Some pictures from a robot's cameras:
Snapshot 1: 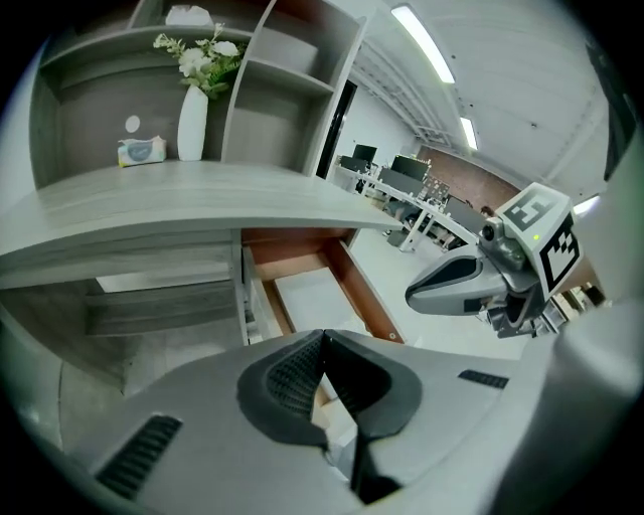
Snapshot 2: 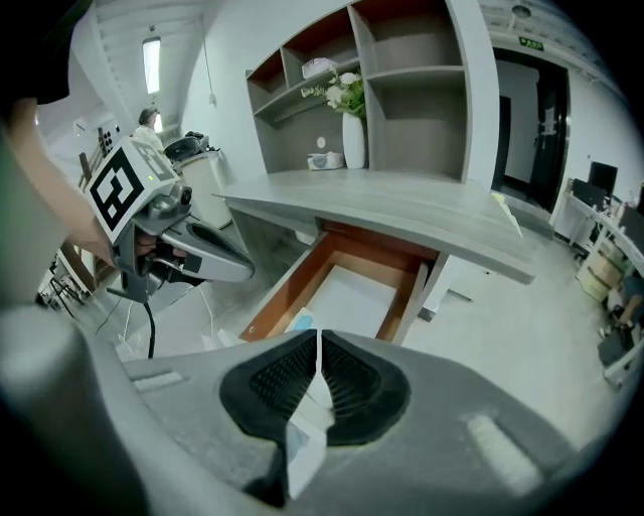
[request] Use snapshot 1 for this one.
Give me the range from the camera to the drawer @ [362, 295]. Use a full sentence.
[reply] The range from the camera to the drawer @ [362, 295] is 0.279 m.
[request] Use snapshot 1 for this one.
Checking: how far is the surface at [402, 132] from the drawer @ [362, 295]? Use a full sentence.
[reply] A straight line from the surface at [402, 132] to the drawer @ [362, 295] would be 5.183 m long.
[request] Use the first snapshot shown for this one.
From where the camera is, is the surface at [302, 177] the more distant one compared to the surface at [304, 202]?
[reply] yes
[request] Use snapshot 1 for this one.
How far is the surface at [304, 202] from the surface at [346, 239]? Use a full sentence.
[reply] In the real scene, the surface at [304, 202] and the surface at [346, 239] are separated by 0.135 m, point to point.
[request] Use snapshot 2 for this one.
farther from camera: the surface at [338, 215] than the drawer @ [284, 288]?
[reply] no
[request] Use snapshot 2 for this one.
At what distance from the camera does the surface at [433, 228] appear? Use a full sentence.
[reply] The estimated depth of the surface at [433, 228] from the camera is 0.126 m.
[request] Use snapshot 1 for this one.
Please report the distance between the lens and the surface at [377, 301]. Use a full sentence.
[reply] The surface at [377, 301] sits 0.254 m from the camera.
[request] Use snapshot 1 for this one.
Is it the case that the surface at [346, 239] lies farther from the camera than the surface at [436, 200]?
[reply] no
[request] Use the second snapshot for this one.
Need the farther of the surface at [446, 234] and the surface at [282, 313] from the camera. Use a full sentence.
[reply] When the surface at [446, 234] and the surface at [282, 313] are compared by camera distance, the farther is the surface at [282, 313].
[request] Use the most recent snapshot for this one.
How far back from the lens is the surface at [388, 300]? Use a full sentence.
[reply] Looking through the camera, the surface at [388, 300] is about 0.219 m away.
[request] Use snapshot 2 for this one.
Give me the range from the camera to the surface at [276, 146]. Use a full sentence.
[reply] Seen from the camera, the surface at [276, 146] lies at a depth of 0.726 m.
